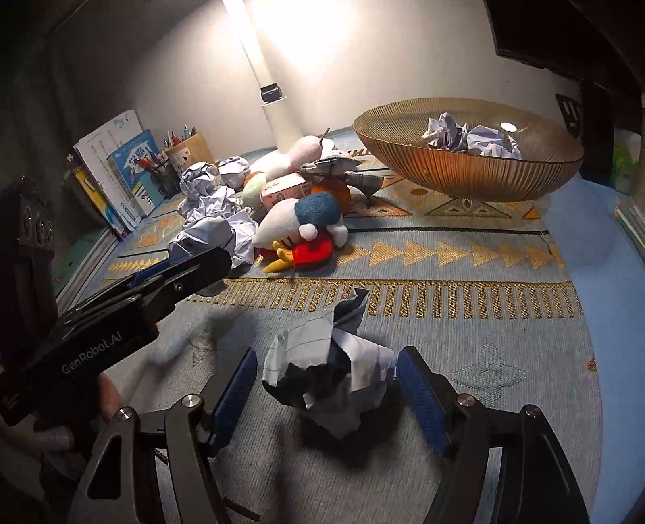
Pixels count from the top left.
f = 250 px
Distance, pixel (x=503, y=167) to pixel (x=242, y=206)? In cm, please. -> 27.2 cm
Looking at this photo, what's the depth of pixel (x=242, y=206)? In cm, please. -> 27.9 cm
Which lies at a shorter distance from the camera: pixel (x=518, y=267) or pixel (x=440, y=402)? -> Pixel (x=440, y=402)
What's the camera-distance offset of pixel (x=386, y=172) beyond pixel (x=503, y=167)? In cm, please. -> 16.2 cm
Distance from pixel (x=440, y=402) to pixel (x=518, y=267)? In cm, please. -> 14.0 cm
